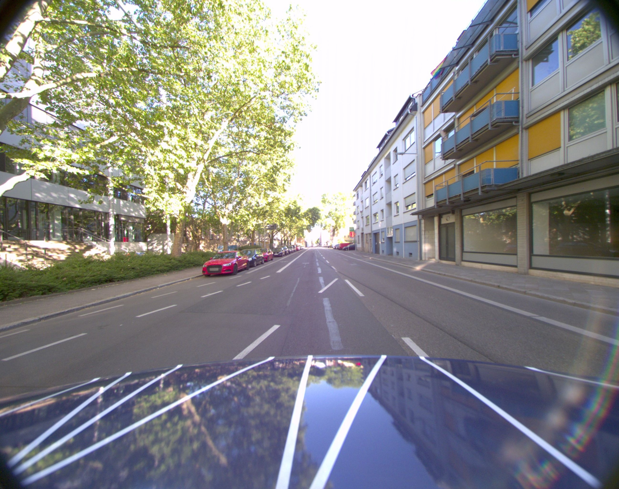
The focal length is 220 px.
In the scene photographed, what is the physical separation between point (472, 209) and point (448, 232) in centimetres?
244

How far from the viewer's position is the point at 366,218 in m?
36.2

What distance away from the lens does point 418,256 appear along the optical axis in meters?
18.0

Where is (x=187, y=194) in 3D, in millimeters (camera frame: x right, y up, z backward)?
(-8523, 3658, -15082)

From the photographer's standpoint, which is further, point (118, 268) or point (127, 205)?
point (127, 205)

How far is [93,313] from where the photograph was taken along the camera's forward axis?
6305mm

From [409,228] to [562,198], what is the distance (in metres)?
12.4

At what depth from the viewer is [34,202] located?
55.9 ft

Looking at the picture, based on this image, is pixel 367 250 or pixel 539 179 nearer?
pixel 539 179

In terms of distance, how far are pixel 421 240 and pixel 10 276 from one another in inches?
827

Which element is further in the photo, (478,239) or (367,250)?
(367,250)

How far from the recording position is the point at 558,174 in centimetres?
677

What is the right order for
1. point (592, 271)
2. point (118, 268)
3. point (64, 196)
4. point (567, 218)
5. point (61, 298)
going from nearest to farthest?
point (592, 271) < point (61, 298) < point (118, 268) < point (567, 218) < point (64, 196)

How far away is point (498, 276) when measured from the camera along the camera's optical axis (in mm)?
9467

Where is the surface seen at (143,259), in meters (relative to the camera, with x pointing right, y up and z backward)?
(-9.53, -0.70, -12.37)

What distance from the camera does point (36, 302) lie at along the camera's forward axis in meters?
6.77

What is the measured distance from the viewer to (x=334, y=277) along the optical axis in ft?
35.8

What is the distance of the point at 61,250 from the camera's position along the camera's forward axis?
14.2 m

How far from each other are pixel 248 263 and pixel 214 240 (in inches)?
1638

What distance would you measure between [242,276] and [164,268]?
15.5ft

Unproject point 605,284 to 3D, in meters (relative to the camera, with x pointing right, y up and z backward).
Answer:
(8.85, -1.13, -6.52)

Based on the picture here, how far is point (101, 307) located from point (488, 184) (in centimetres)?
1480

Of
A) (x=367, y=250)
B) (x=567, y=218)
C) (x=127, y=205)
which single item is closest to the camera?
(x=567, y=218)
